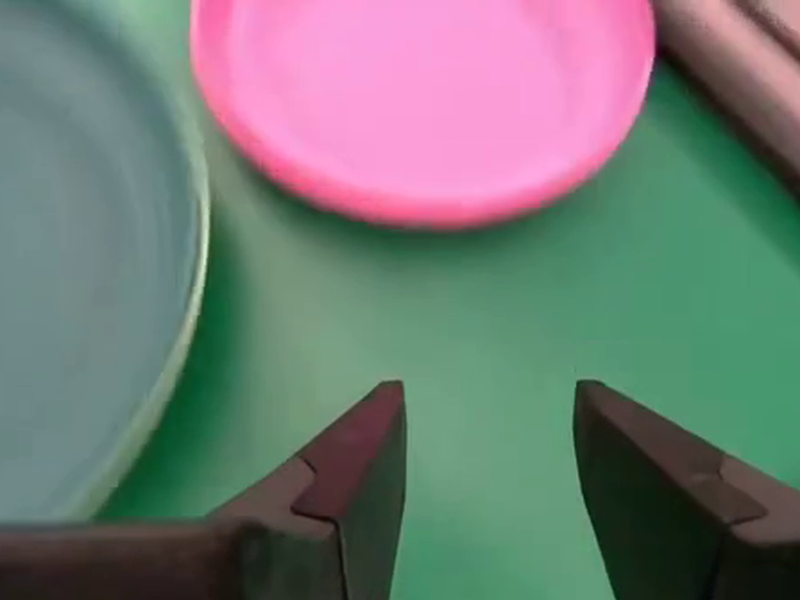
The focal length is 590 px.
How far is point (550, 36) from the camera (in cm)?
27.7
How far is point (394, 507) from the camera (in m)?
0.089
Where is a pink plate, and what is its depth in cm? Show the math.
Pixel: (423, 90)
Opposite edges: (215, 114), (638, 114)
Apparent size = 638 - 215 = 423 px
Actual size ≈ 17.6 cm
Distance from the camera = focal length · actual size / apparent size = 590 · 17.6 / 423 = 24.5 cm
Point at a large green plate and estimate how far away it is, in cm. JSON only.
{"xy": [4, 251], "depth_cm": 22.4}
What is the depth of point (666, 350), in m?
0.237
